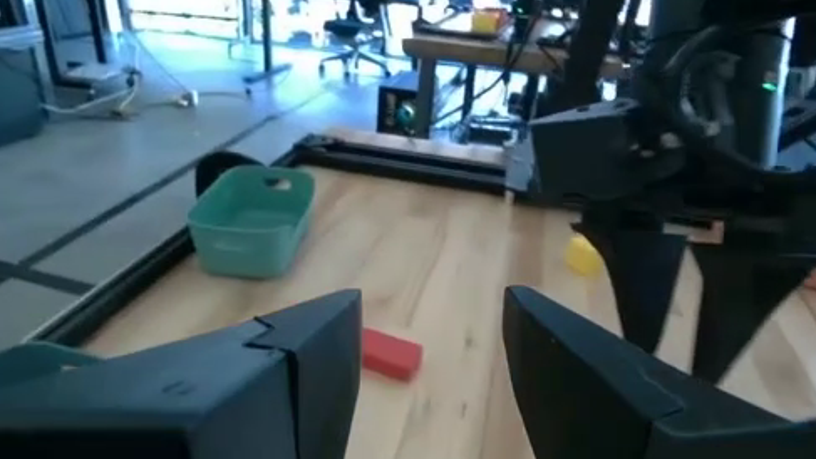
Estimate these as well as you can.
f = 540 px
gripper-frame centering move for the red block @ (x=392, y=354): left by 0.2 cm; down by 19.2 cm
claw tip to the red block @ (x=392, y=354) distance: 33.1 cm
